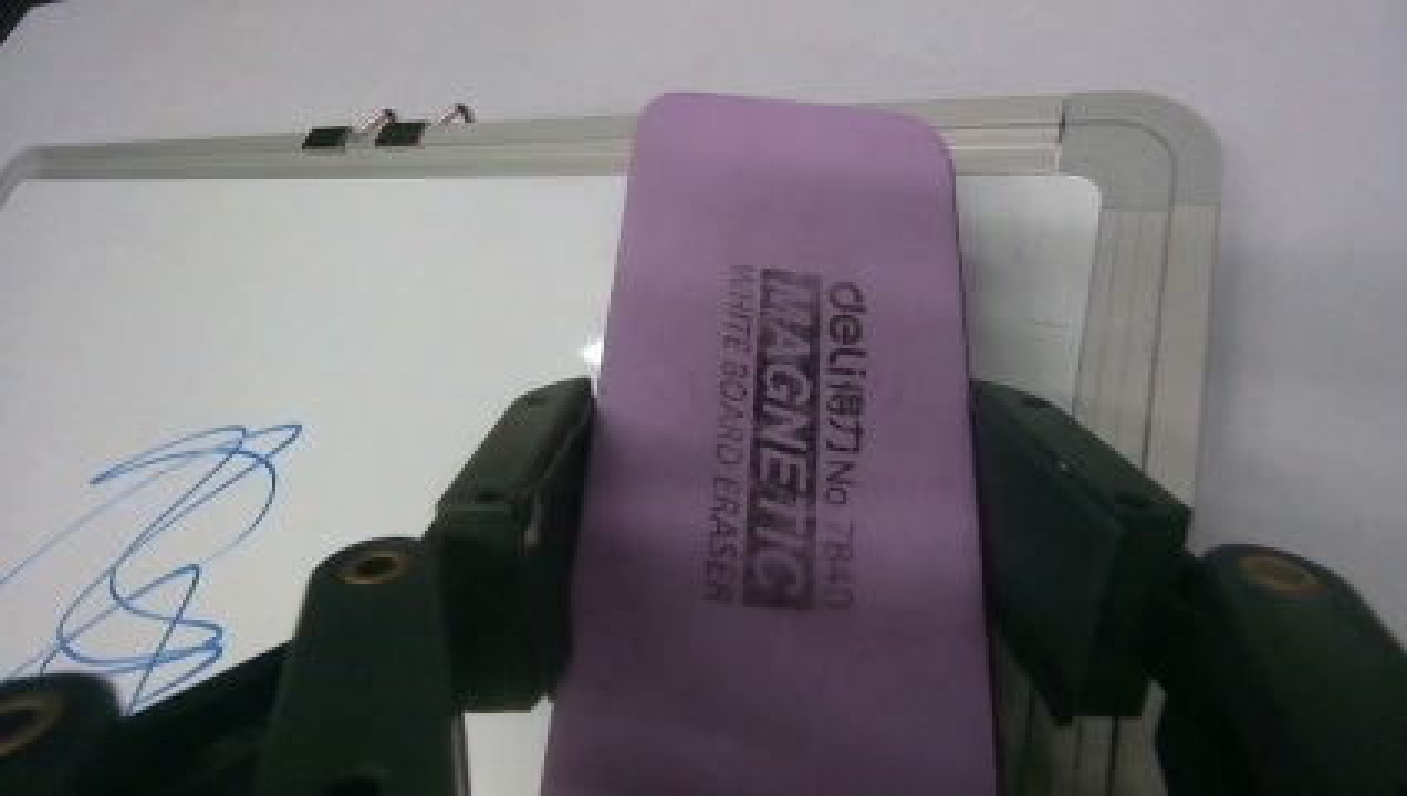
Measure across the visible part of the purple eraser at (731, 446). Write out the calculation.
Real span ≈ 4.3 cm
Edge pixels: (595, 446), (970, 446)
Span in pixels = 970 − 595 = 375 px
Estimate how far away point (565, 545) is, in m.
0.077
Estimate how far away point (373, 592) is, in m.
0.062
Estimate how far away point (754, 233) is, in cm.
9.4
